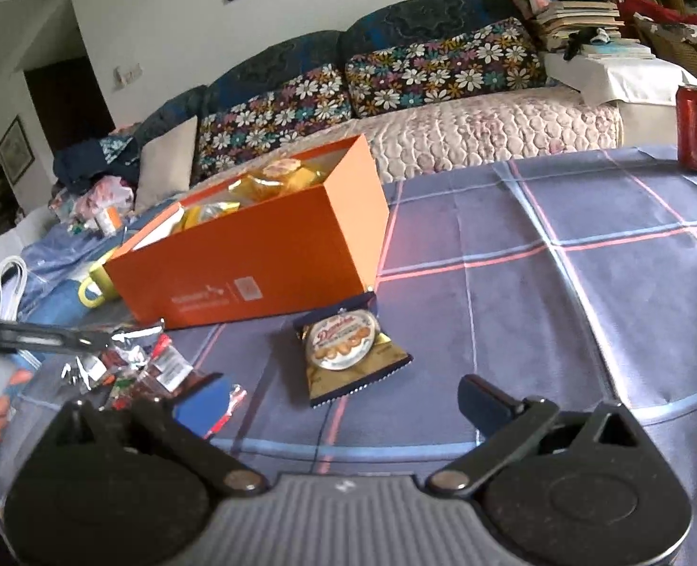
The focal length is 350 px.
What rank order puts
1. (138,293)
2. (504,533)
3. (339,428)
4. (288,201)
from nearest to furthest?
(504,533)
(339,428)
(288,201)
(138,293)

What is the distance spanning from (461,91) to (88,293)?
1239 mm

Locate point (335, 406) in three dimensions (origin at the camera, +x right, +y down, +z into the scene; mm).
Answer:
(-8, 75, 208)

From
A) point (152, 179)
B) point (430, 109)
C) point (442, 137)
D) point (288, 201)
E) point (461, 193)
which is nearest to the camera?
point (288, 201)

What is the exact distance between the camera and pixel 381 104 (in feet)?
3.874

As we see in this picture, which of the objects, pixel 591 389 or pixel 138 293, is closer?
pixel 591 389

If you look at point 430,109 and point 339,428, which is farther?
point 430,109

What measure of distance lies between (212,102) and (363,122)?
0.840 m

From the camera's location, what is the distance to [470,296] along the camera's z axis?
0.249 metres

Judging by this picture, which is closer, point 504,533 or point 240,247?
point 504,533

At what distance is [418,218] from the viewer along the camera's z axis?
0.385m

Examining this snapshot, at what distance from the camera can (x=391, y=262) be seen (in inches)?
12.83

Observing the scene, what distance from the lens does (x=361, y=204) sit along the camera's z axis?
1.012 feet

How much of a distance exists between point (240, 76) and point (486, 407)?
1777 millimetres

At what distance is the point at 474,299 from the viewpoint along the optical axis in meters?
0.245

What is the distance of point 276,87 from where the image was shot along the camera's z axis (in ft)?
4.463

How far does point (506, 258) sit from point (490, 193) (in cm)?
14.4

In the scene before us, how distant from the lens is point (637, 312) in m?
0.174

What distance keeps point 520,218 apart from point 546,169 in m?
0.148

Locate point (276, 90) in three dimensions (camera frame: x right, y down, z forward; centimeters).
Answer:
(-30.9, -83.5, 135.3)

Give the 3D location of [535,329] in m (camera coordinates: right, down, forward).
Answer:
(0.118, 0.029, 0.200)

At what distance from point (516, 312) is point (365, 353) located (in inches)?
4.14

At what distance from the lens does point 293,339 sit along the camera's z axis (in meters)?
0.277
